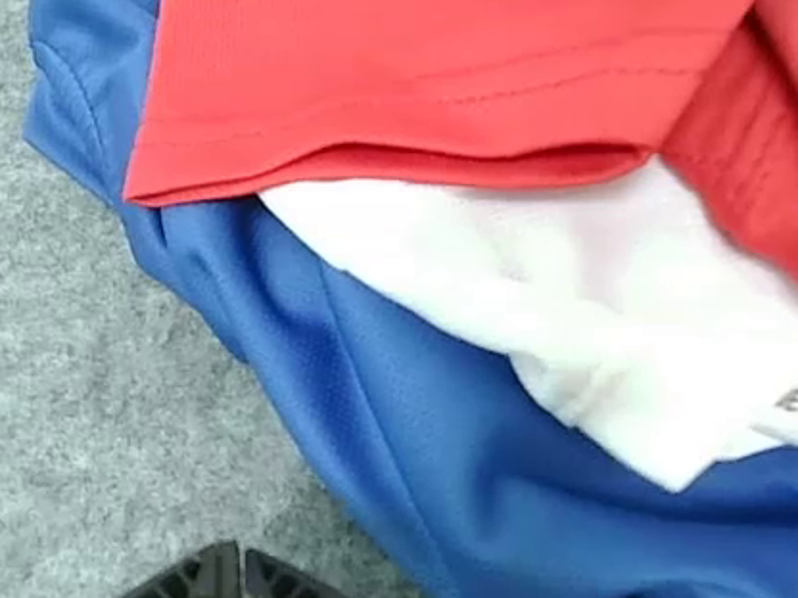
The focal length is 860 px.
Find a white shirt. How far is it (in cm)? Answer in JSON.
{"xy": [580, 324], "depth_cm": 13.0}
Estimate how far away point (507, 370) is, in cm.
14.3
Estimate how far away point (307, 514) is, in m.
0.178
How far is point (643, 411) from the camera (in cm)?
12.9
